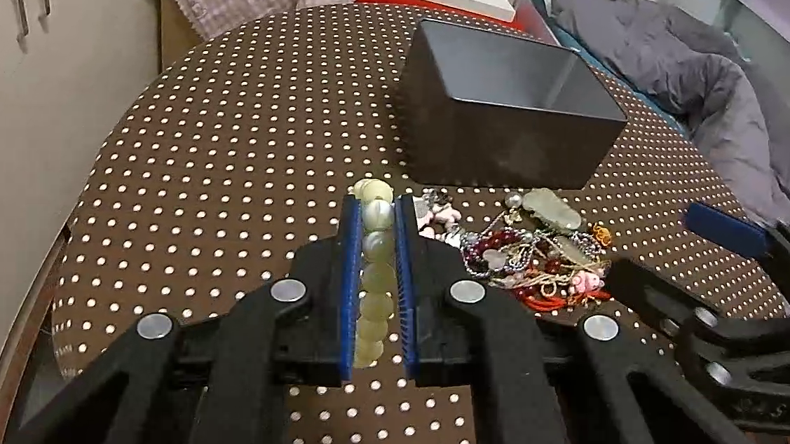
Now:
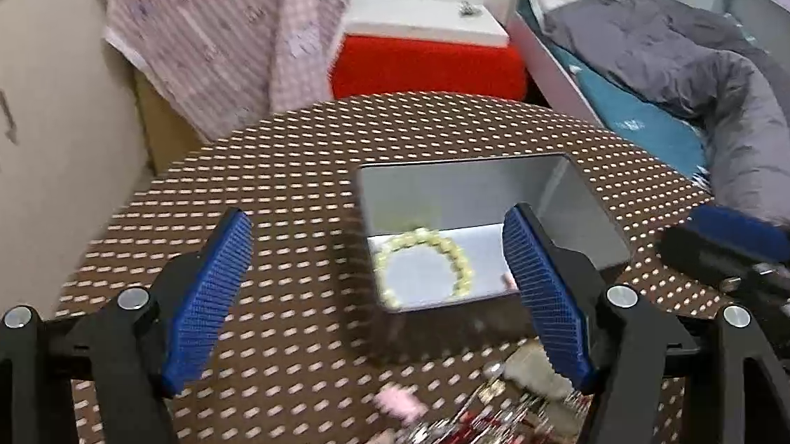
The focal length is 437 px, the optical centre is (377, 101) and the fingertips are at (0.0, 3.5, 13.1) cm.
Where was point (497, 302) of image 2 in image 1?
[528, 121]
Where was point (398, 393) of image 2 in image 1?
[438, 204]
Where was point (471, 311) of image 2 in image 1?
[498, 145]
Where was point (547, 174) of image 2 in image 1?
[558, 68]
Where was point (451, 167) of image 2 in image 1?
[489, 40]
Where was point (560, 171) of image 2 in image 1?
[569, 67]
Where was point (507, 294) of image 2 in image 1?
[540, 112]
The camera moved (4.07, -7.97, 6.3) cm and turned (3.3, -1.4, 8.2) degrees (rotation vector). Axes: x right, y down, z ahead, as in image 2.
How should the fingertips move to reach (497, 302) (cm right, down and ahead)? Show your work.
In image 1: (528, 121)
Lens distortion: too large to triangulate
Depth by eye ≈ 17.5 cm
Right of the camera ≈ 5.4 cm
Down from the camera ≈ 9.0 cm
Offset = (right, down, depth) − fingertips = (5.4, 9.0, 17.5) − (0.0, 3.5, 13.1) = (5.4, 5.5, 4.4) cm
Is that point where the fingertips would close? no
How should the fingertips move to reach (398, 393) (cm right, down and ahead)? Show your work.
In image 1: (438, 204)
Lens distortion: too large to triangulate
Depth by eye ≈ 18.2 cm
Right of the camera ≈ 1.0 cm
Down from the camera ≈ 14.6 cm
Offset = (right, down, depth) − fingertips = (1.0, 14.6, 18.2) − (0.0, 3.5, 13.1) = (1.0, 11.1, 5.1) cm
Is that point where the fingertips would close? no
